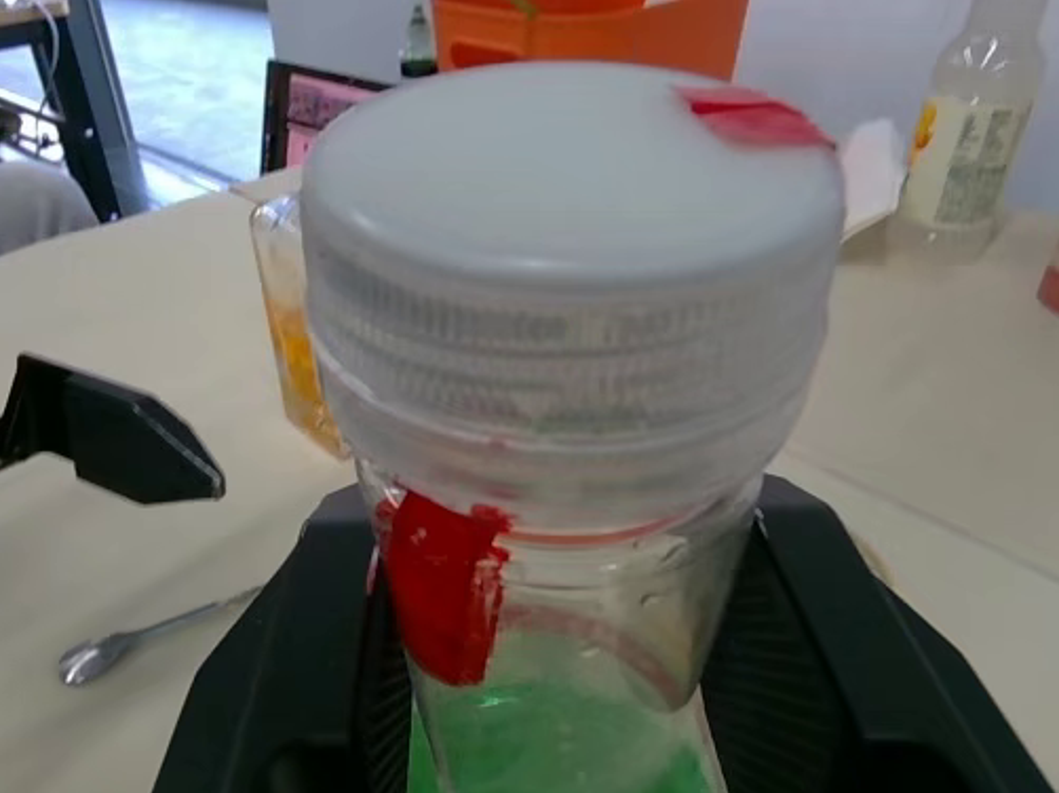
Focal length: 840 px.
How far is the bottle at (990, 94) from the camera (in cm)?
48.2
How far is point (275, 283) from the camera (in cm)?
37.1
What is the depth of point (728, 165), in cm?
6.1
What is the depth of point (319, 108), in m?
1.09
